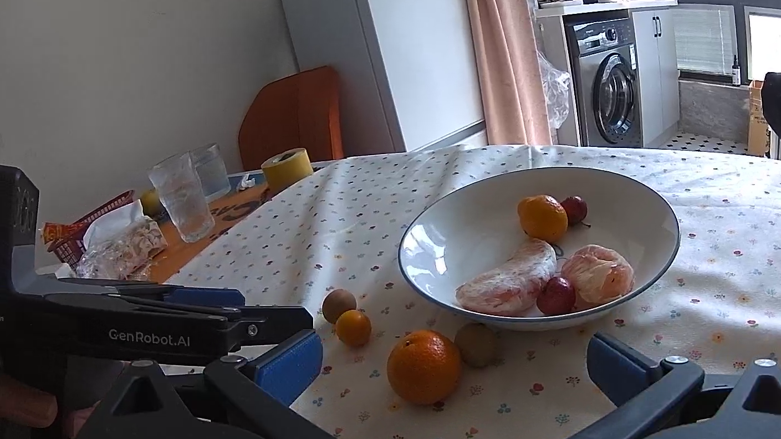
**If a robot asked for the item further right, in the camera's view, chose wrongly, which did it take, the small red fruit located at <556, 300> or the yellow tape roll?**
The yellow tape roll

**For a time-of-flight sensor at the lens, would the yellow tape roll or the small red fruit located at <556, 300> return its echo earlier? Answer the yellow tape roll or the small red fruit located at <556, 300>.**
The small red fruit

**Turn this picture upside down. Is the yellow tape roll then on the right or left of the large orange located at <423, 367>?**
Right

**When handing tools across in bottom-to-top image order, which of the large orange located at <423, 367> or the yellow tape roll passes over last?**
The yellow tape roll

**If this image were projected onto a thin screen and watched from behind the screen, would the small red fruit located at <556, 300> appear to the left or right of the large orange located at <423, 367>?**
Left

